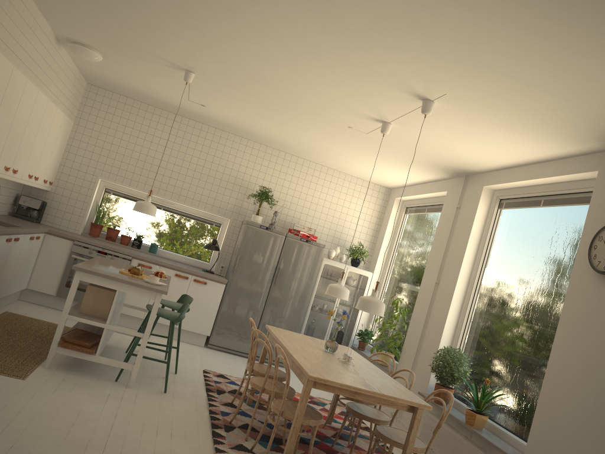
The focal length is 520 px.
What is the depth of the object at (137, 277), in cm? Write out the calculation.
Opposite edges: (118, 271), (148, 278)
Actual size ≈ 28.6 cm
Size in pixels = sqrt((148 - 118)^2 + (278 - 271)^2) = 31 px
Depth = focal length * actual size / size in pixels = 520 * 28.6 / 31 = 479.7 cm
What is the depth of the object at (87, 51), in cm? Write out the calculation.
Opposite edges: (67, 44), (102, 59)
Actual size ≈ 39.6 cm
Size in pixels = sqrt((102 - 67)^2 + (59 - 44)^2) = 38 px
Depth = focal length * actual size / size in pixels = 520 * 39.6 / 38 = 541.9 cm
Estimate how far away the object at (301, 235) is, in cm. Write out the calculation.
Opposite edges: (288, 230), (316, 240)
Actual size ≈ 42.4 cm
Size in pixels = sqrt((316 - 288)^2 + (240 - 230)^2) = 30 px
Depth = focal length * actual size / size in pixels = 520 * 42.4 / 30 = 734.9 cm
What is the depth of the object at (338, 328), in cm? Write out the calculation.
Opposite edges: (345, 310), (330, 352)
Actual size ≈ 39.1 cm
Size in pixels = sqrt((345 - 330)^2 + (352 - 310)^2) = 45 px
Depth = focal length * actual size / size in pixels = 520 * 39.1 / 45 = 451.8 cm
